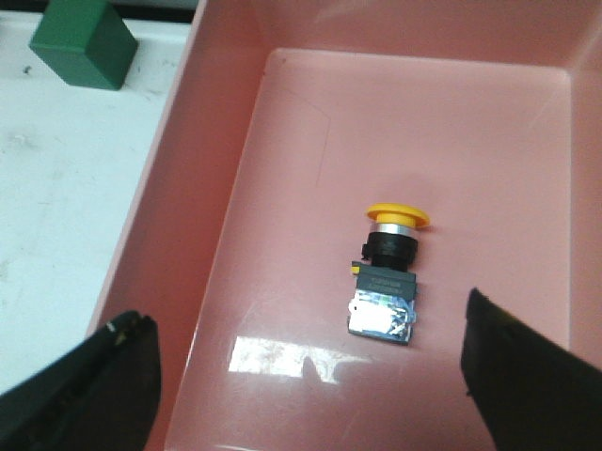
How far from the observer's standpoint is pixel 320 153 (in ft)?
1.060

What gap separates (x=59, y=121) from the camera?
36.5cm

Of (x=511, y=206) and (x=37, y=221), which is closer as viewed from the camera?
(x=511, y=206)

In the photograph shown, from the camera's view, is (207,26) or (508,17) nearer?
(207,26)

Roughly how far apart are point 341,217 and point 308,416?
123 mm

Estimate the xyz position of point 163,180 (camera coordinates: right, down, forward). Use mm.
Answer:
(-68, -17, 233)

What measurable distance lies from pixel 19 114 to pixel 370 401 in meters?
0.341

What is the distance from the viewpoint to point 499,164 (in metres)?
0.304

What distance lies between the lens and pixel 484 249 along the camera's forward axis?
287 millimetres

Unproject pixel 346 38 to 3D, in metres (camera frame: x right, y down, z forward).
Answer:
(0.035, -0.126, 0.333)

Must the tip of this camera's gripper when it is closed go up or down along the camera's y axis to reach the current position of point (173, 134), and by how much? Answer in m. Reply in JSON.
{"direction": "up", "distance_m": 0.073}

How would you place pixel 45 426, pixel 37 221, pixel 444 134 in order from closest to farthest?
1. pixel 45 426
2. pixel 444 134
3. pixel 37 221

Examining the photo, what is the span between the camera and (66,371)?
0.085 meters

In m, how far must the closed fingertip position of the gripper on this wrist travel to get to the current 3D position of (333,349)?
0.170

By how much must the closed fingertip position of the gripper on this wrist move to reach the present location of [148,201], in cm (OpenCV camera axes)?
(-7.5, -3.8, 10.6)

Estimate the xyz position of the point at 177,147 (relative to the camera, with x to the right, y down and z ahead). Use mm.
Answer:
(-63, -35, 242)

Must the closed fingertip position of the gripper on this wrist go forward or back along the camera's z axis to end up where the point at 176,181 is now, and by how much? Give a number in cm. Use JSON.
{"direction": "forward", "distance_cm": 12.9}

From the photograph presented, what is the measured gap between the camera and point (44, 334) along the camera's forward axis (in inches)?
12.16

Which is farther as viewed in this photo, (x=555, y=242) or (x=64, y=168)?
(x=64, y=168)

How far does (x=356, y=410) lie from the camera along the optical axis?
0.265 metres

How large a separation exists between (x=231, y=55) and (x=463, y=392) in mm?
243

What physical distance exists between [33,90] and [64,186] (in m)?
0.097

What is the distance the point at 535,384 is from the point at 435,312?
0.664ft

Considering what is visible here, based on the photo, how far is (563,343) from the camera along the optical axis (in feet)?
0.868

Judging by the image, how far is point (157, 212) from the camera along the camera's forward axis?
0.760 ft

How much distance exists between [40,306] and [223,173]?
0.154 meters

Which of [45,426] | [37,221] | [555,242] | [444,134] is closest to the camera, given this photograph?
[45,426]
